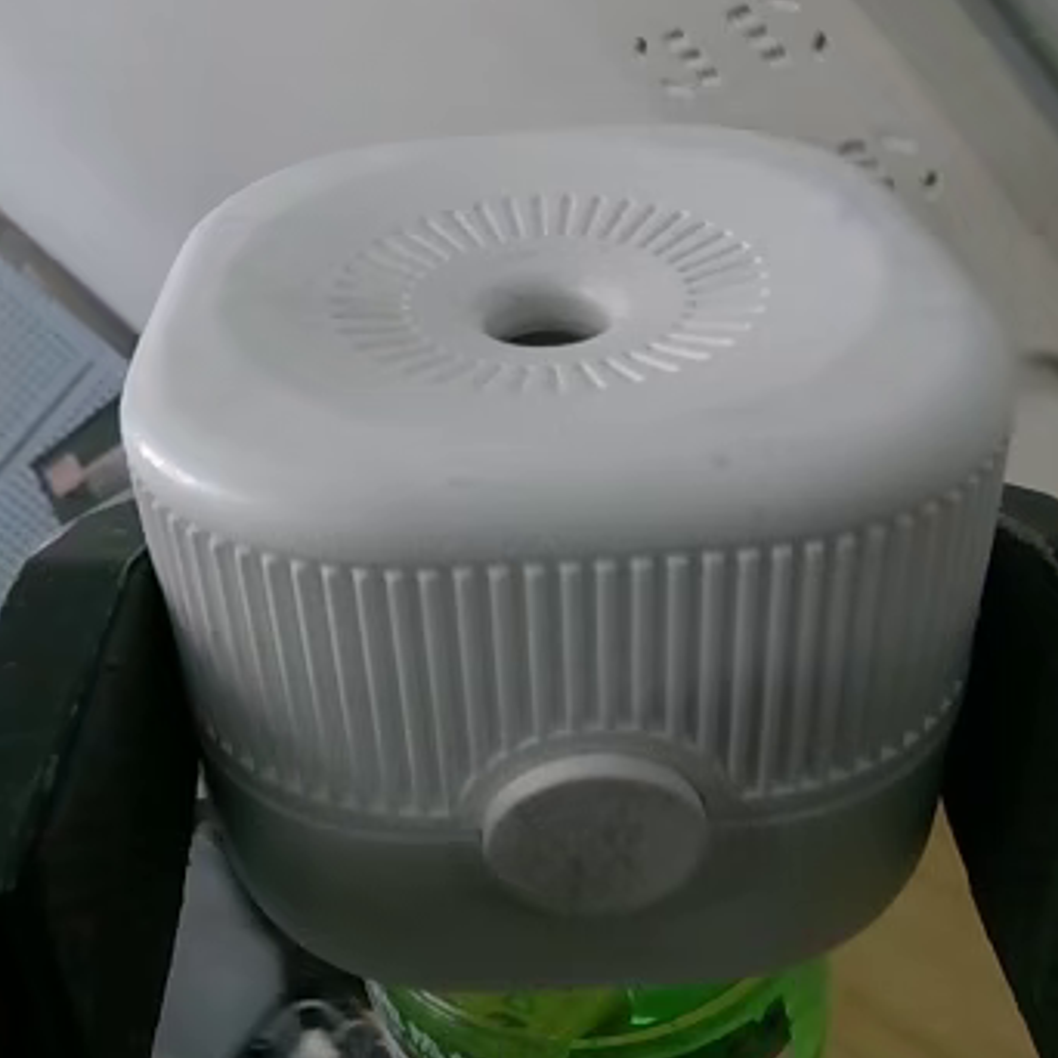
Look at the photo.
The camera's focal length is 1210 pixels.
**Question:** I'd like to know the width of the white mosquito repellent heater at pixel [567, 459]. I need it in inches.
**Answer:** 1.9

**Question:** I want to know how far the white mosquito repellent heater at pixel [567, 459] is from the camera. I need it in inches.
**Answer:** 2.5

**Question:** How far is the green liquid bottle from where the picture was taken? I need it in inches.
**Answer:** 3.5

